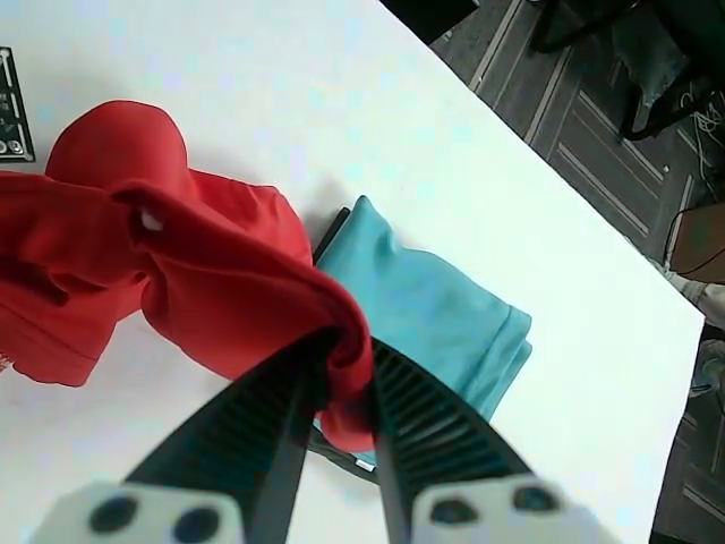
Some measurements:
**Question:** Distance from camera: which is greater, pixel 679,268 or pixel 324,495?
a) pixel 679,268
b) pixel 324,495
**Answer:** a)

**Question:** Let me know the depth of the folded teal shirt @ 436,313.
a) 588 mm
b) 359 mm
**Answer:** b)

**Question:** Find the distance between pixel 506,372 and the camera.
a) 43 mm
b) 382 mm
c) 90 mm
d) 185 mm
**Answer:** b)

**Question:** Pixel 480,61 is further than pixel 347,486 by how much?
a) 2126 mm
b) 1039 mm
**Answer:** b)

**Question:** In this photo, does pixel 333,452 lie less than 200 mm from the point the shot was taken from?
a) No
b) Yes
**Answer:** a)

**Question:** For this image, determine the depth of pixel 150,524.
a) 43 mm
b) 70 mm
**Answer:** b)

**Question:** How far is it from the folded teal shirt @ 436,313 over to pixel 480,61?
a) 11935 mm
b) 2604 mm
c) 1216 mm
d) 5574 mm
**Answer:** c)

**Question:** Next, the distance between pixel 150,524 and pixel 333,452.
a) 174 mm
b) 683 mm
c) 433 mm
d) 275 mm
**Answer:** d)

